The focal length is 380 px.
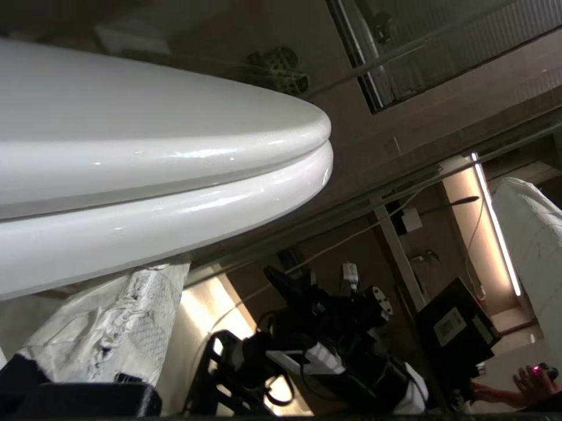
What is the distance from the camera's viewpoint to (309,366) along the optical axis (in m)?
0.629

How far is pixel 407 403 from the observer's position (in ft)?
2.139

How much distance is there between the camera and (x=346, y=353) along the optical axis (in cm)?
63.1

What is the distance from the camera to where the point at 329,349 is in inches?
24.70

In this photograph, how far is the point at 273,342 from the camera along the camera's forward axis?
0.651m

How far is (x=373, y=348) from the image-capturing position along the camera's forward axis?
635 millimetres

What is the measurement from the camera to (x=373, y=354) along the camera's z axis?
63.9cm
